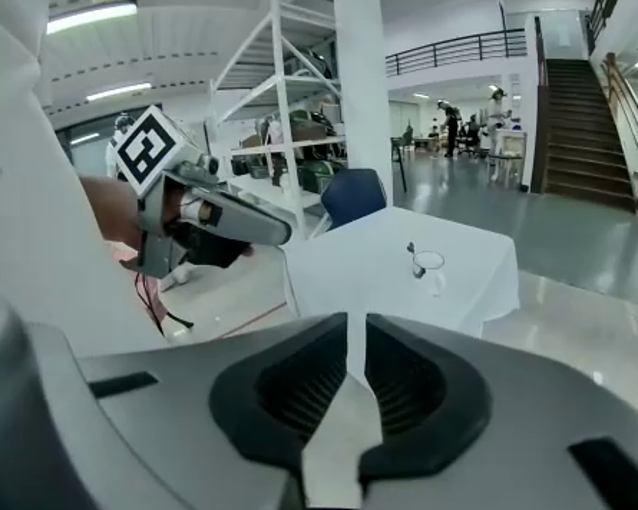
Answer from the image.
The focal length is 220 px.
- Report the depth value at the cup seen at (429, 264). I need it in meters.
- Approximately 0.491 meters
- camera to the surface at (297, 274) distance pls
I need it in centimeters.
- Approximately 80.6 centimeters
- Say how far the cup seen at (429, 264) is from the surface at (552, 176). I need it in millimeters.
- Approximately 2910 millimeters
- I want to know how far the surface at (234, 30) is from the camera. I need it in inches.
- Approximately 88.7 inches
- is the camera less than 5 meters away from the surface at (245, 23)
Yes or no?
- Yes
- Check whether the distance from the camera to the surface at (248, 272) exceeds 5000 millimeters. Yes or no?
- No
